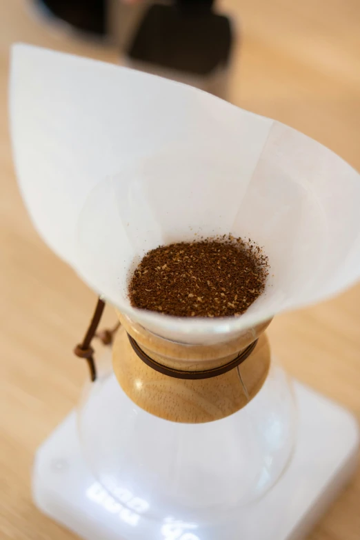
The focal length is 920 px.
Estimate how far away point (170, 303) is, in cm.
46.5
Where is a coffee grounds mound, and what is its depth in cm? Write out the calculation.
Location: (201, 278)
Edges: (129, 287), (267, 269)
Span in the image = √((267 − 129)² + (287 − 269)²) = 139 px
Actual span ≈ 7.2 cm
Distance = focal length × actual span / span in the image = 920 × 7.2 / 139 = 47.7 cm
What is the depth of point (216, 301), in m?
0.466
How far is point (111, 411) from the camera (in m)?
0.550
